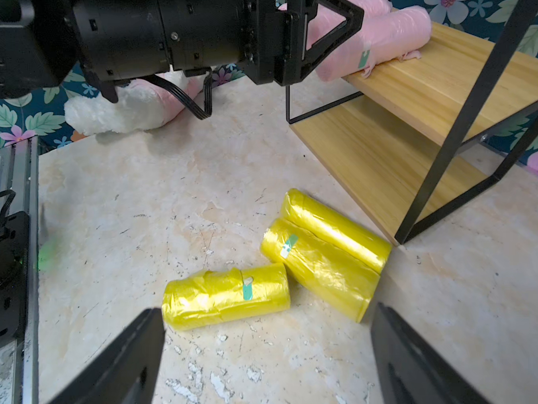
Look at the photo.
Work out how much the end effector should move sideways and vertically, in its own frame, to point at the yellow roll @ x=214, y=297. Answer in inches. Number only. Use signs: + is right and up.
[-2.0, -6.1]

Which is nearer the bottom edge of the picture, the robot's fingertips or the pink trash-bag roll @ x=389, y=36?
the robot's fingertips

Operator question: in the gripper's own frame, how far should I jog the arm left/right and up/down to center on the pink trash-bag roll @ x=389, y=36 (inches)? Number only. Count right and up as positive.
[+5.8, +3.0]

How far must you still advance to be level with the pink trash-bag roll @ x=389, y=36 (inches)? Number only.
11.1

